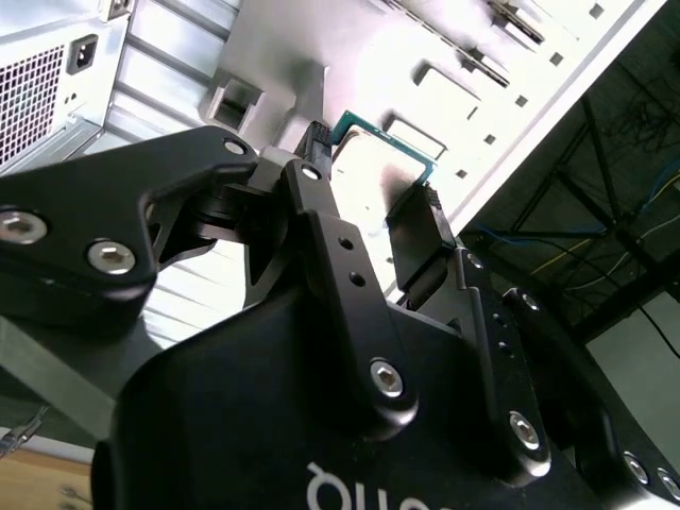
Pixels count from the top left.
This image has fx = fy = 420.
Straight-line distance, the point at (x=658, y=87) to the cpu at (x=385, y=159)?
142.1 centimeters
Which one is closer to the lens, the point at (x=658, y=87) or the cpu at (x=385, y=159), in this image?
the cpu at (x=385, y=159)
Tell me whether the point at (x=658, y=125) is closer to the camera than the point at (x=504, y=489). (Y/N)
N
